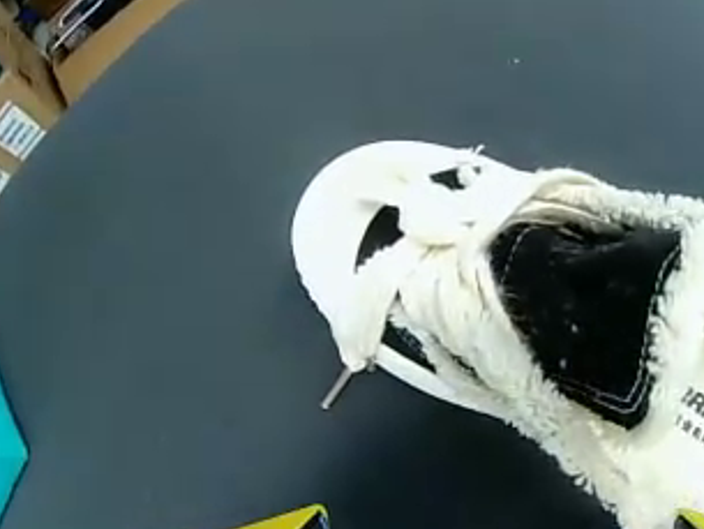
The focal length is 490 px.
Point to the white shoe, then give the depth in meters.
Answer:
(455, 296), 0.127 meters

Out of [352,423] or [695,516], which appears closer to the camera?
[695,516]

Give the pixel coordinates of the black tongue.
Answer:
(589, 317)

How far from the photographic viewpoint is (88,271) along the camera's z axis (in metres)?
0.282

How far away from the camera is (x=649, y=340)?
7.2cm

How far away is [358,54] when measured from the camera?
0.283 metres

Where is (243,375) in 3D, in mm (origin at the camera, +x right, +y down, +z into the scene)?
(-54, 50, 227)

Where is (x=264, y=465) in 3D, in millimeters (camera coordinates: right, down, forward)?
(-44, 88, 209)

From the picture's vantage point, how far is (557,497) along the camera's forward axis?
0.171 meters

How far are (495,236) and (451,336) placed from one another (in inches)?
1.16

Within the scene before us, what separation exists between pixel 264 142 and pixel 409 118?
3.27 inches

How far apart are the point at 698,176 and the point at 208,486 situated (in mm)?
291

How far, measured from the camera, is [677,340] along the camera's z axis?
68 mm

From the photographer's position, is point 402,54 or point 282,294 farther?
point 402,54

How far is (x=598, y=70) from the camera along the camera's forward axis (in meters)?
0.240

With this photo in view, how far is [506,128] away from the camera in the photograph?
0.238m

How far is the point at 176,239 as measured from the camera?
26.7 centimetres

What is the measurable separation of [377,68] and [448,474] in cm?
22.3

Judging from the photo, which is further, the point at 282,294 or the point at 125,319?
the point at 125,319
